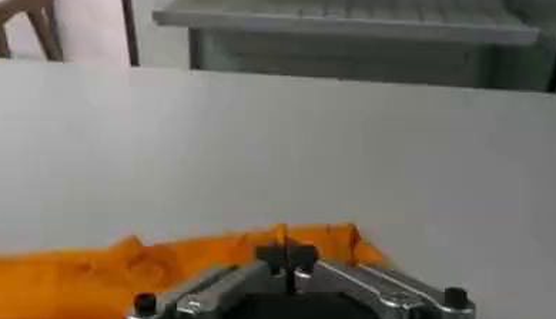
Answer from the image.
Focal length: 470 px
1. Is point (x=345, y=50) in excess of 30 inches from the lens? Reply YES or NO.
YES
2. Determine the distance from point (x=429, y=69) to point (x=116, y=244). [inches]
51.7 inches
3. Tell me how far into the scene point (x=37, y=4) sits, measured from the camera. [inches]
55.6 inches
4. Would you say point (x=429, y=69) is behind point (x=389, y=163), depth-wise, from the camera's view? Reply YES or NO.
YES
